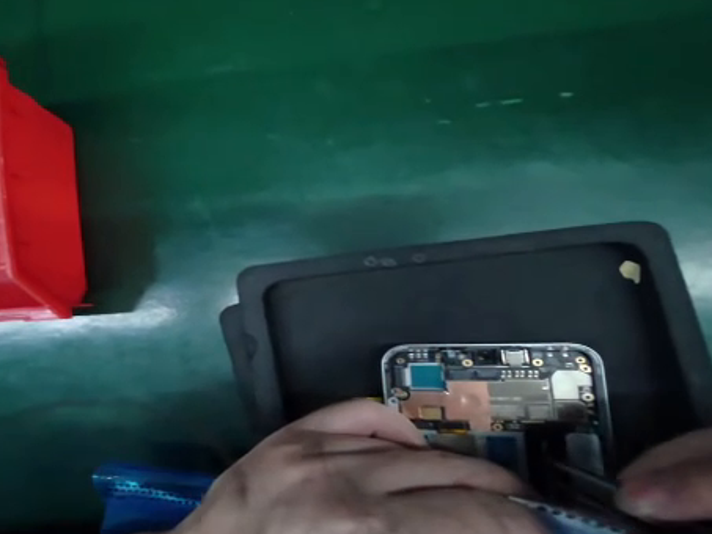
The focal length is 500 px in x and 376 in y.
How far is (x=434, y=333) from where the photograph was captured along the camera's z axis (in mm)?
203

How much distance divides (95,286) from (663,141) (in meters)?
0.28

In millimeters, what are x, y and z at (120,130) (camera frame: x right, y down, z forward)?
(-125, -97, 241)

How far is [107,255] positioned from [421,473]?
0.19 meters

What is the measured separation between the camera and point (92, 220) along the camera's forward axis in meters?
0.24

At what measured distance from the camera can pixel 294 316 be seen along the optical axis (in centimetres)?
20.2

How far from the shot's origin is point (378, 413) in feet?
0.60

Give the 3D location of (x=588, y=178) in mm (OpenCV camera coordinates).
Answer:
(98, -52, 241)

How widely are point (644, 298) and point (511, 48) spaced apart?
159 mm

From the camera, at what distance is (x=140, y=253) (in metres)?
0.23

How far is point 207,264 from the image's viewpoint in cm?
23.4

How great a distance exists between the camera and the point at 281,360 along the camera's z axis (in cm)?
20.3

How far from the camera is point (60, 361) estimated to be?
22.7 centimetres

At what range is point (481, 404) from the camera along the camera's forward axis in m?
0.20

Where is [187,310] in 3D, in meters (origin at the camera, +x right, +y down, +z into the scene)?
(-0.083, 0.029, 0.232)
